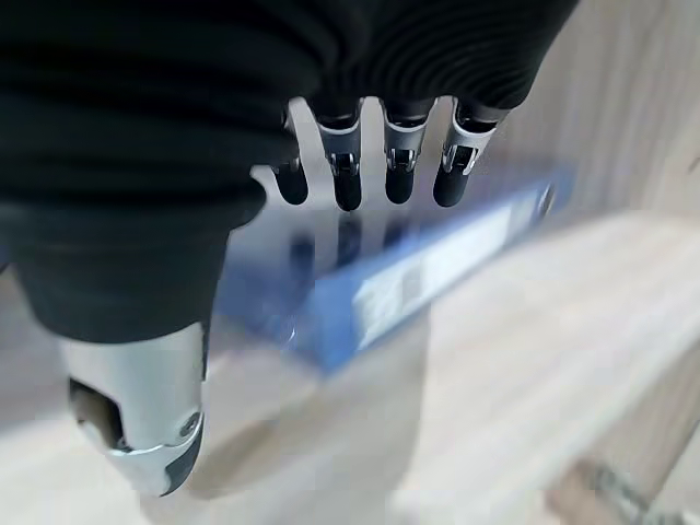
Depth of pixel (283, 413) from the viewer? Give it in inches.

That's 5.5 inches.

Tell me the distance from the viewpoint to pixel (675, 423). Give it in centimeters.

About 30.4 centimeters.

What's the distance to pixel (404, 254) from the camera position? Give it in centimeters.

17.0 centimeters.

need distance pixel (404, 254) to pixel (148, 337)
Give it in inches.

Straight line: 5.2 inches.

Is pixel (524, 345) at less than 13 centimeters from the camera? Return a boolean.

False

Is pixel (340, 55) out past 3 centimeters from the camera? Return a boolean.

True

